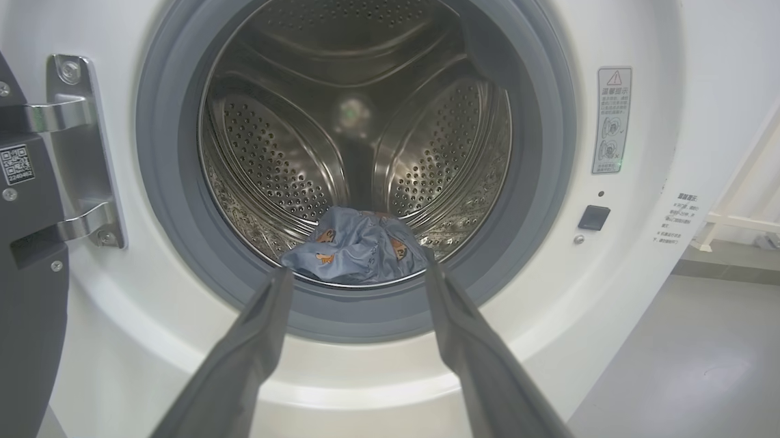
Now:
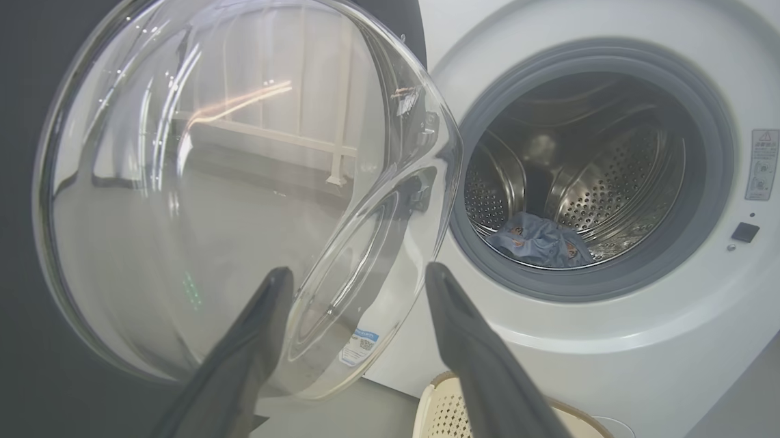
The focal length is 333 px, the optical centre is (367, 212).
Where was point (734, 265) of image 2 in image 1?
[583, 263]
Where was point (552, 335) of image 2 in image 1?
[382, 384]
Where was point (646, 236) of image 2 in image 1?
[476, 232]
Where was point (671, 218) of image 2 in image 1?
[503, 205]
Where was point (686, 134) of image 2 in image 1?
[512, 80]
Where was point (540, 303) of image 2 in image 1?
[356, 349]
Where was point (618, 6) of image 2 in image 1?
out of view
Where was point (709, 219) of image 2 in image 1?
[551, 205]
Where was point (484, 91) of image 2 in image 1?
[157, 14]
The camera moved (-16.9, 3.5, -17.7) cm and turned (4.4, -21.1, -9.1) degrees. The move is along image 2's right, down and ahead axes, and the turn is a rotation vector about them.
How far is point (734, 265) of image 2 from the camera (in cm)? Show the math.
Match in image 1: (583, 263)
Lens distortion: too large to triangulate
Depth ≈ 38.0 cm
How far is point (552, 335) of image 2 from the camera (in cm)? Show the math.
Match in image 1: (382, 384)
Lens distortion: small
With the camera's turn undone = (382, 384) rotated by (-4.4, 21.1, 9.1) degrees = (482, 443)
Disparity in y = 443 − 335 = 108 px
Pixels from centre = 443 − 212 = 231 px
Depth = (focal length × move down − pixels from centre × move ahead) ÷ disparity = (333 × 3.5 − 231 × (-17.7)) ÷ 108 = (1165.5 − (-4088.7)) ÷ 108 = 5254.2 ÷ 108 = 48.6 cm
